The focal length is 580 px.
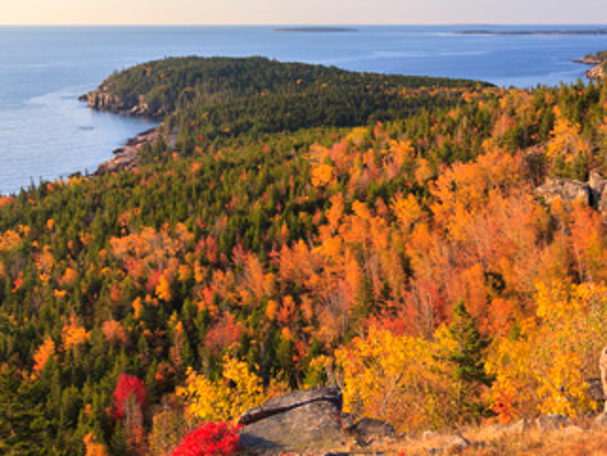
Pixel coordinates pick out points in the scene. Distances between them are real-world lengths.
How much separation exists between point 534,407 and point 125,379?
2542 inches

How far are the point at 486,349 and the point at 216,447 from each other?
3067cm

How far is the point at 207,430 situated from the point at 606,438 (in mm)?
14280

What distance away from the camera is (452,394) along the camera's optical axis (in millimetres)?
36623

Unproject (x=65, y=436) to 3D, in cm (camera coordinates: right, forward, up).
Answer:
(-2740, 7602, -2490)

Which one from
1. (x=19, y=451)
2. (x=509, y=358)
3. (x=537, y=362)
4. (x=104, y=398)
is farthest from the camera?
(x=104, y=398)

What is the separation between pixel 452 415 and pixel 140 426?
52115 millimetres

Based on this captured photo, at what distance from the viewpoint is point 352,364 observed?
135 ft

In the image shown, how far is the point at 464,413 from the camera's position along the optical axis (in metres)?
34.6

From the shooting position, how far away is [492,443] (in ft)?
53.0

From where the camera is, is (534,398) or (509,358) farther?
(509,358)

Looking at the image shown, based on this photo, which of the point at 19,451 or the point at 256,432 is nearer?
the point at 256,432

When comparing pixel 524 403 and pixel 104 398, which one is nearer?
pixel 524 403

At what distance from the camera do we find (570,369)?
27.0 m

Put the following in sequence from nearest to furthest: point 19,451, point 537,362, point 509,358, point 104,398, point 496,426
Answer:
point 496,426
point 537,362
point 509,358
point 19,451
point 104,398

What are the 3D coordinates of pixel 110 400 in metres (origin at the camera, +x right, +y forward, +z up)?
(-24.44, 83.02, -22.82)

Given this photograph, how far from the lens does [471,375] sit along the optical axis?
1481 inches

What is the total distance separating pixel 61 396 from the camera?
280ft

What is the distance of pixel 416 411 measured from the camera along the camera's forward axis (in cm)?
3548

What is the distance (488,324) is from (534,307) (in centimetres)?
648

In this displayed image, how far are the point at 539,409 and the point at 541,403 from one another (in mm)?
428

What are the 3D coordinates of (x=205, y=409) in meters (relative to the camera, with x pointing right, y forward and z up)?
(-6.53, 43.38, -12.95)

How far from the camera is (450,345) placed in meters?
37.4
